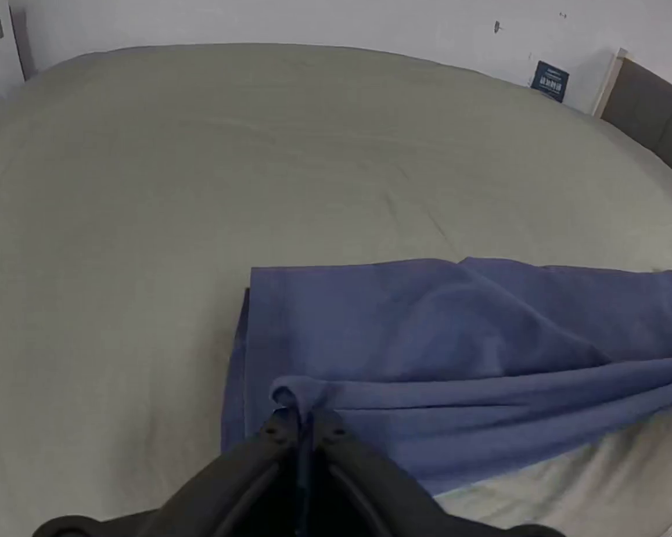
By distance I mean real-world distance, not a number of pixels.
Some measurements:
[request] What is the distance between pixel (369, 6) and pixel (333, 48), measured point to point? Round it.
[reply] 19 centimetres.
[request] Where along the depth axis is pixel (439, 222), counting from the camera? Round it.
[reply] 27 centimetres.
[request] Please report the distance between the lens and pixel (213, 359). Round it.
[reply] 16 centimetres.
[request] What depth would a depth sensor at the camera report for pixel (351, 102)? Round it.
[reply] 44 centimetres.
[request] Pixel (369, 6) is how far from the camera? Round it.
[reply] 80 centimetres.
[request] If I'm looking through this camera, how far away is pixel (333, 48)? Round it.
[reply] 83 centimetres.
